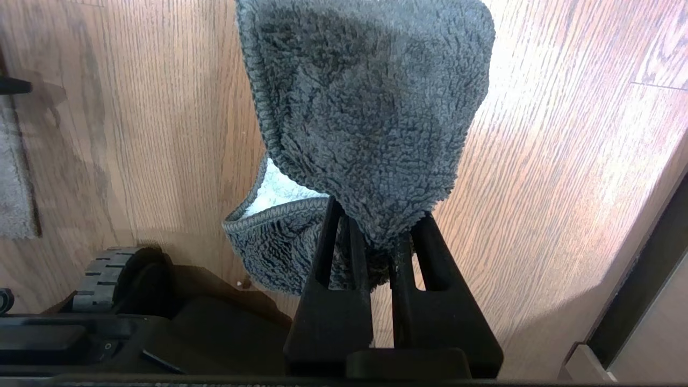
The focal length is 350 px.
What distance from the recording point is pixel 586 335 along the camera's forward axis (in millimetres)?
533

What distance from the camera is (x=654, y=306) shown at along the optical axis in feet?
1.47

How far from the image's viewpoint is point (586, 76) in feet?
1.29

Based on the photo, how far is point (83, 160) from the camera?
1.482ft

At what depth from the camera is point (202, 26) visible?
0.39 m

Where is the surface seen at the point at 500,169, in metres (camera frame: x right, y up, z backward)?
(0.196, 0.030, -0.438)

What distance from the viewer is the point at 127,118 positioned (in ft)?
1.41

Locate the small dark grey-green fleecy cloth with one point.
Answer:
[365, 117]

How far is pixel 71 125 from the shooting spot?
43.5cm

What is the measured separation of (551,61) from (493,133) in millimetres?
98

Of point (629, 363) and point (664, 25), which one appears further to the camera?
point (629, 363)

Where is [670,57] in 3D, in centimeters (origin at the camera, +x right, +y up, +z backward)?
(36.3, 15.1, -38.4)

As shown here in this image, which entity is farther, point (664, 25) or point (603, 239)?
point (603, 239)

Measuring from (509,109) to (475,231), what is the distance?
16.5 cm

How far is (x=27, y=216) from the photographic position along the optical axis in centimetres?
48.7

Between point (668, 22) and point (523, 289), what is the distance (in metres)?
0.36

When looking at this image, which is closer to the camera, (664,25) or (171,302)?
(664,25)

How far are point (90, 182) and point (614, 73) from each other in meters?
0.67
